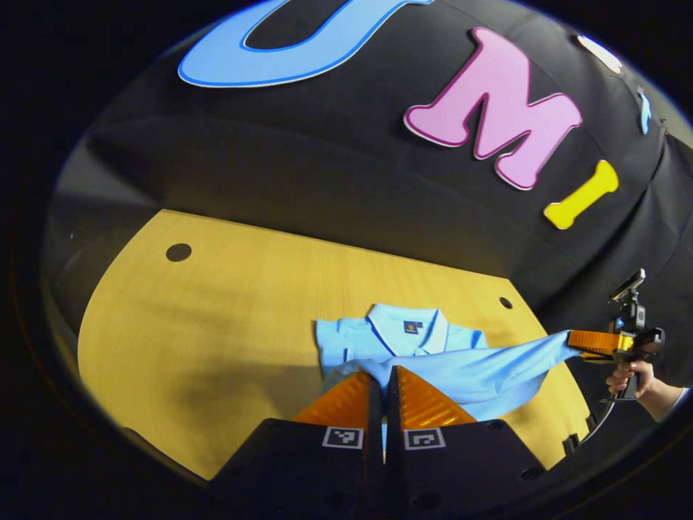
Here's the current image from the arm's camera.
### If you stretched a string from the point at x=211, y=271 straight to the point at x=352, y=237, how long would it be?
[A] 0.285 m
[B] 0.157 m
[C] 0.087 m
A

### Which of the point at x=352, y=237 or the point at x=546, y=308 is the shorter distance from the camera?
[A] the point at x=546, y=308
[B] the point at x=352, y=237
B

### I'm wondering how far the point at x=263, y=217 is from the point at x=507, y=126.
[A] 0.670 m
[B] 0.946 m
[C] 0.336 m
[D] 0.474 m
D

### What distance is the point at x=211, y=271 from the camera at?
[A] 1.499 m
[B] 0.358 m
[C] 0.732 m
[D] 0.175 m
B

### As seen in the photo, which lies farther from the camera: the point at x=201, y=251 or the point at x=507, y=126?
[A] the point at x=507, y=126
[B] the point at x=201, y=251
B

### What depth does the camera see the point at x=518, y=293 at?
[A] 0.293 m
[B] 1.382 m
[C] 0.636 m
[D] 0.135 m
C

### Between the point at x=518, y=293 and the point at x=546, y=308, how far is it?
[A] 0.287 m
[B] 0.191 m
B

### Say the depth of the point at x=263, y=217.
[A] 0.818 m
[B] 3.216 m
[C] 0.413 m
[D] 1.622 m
C

